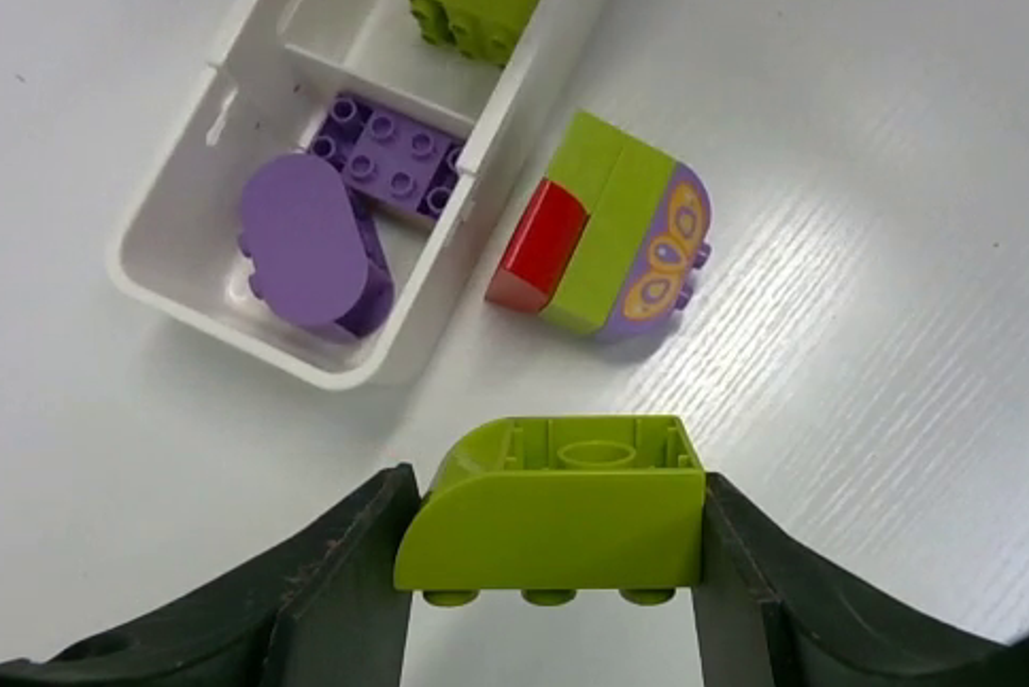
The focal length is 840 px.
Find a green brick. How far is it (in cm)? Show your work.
Location: (604, 256)
Endpoints: (568, 327), (654, 150)
Apparent size = sqrt((654 - 568)^2 + (327 - 150)^2) = 197 px
Actual size: about 6.6 cm
Distance from the camera = focal length * actual size / apparent size = 840 * 6.6 / 197 = 28.1 cm
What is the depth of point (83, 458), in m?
0.311
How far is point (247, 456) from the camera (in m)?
0.307
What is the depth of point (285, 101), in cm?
30.6
